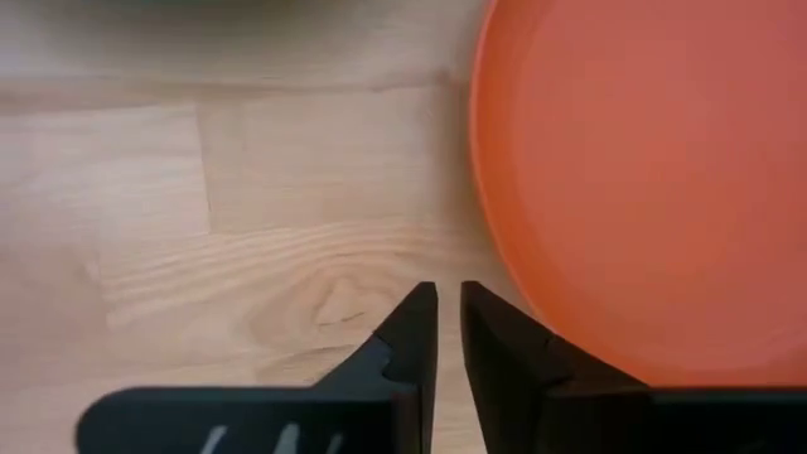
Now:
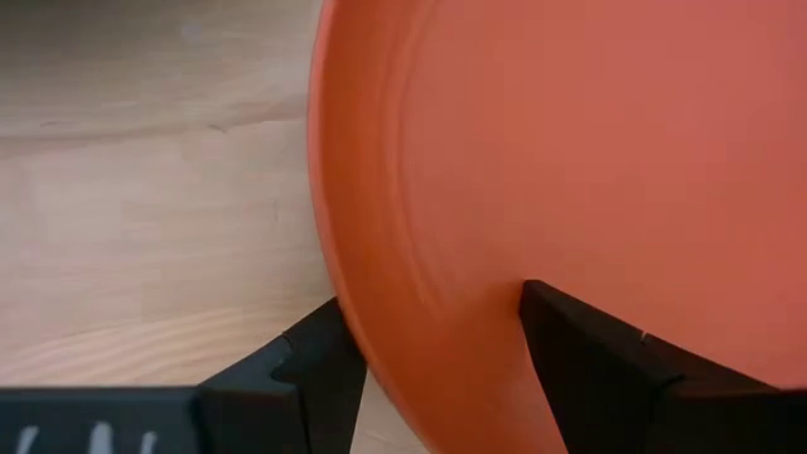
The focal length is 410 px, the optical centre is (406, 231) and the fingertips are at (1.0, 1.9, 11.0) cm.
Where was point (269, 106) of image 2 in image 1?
[412, 76]
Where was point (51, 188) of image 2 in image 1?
[264, 125]
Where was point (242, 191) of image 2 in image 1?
[390, 136]
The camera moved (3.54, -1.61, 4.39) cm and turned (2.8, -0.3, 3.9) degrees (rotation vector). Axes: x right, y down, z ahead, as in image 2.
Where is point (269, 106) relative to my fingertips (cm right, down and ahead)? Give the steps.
In image 1: (412, 76)
Lens distortion: small
With the camera's turn undone = (412, 76) rotated by (-2.8, 0.3, -3.9) degrees = (404, 98)
Shift in x = 404 - 269 = 135 px
Pixels from centre = 404 - 406 = -2 px
Depth = (focal length * move right - pixels from centre * move ahead) / shift = (410 * 3.54 - (-2) * 4.39) / 135 = (1451.4 - (-8.78)) / 135 = 1460.18 / 135 = 10.8 cm
Right of the camera = (x - centre x) * depth / focal length = (269 - 406) * 10.8 / 410 = -3.6 cm
Down from the camera = (y - centre y) * depth / focal length = (106 - 231) * 10.8 / 410 = -3.3 cm
Offset = (right, down, depth) - fingertips = (-3.6, -3.3, 10.8) - (1.0, 1.9, 11.0) = (-4.6, -5.2, -0.2) cm
Is that point where the fingertips would close? no
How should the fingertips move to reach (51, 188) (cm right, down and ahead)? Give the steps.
In image 1: (264, 125)
Lens distortion: small
With the camera's turn undone = (264, 125) rotated by (-2.8, 0.3, -3.9) degrees = (262, 156)
Shift in x = 262 - 51 = 211 px
Pixels from centre = 262 - 406 = -144 px
Depth = (focal length * move right - pixels from centre * move ahead) / shift = (410 * 3.54 - (-144) * 4.39) / 211 = (1451.4 - (-632.16)) / 211 = 2083.56 / 211 = 9.9 cm
Right of the camera: about -8.7 cm
Down from the camera: about -1.0 cm
Offset = (right, down, depth) - fingertips = (-8.7, -1.0, 9.9) - (1.0, 1.9, 11.0) = (-9.7, -2.9, -1.1) cm
Is that point where the fingertips would close? no
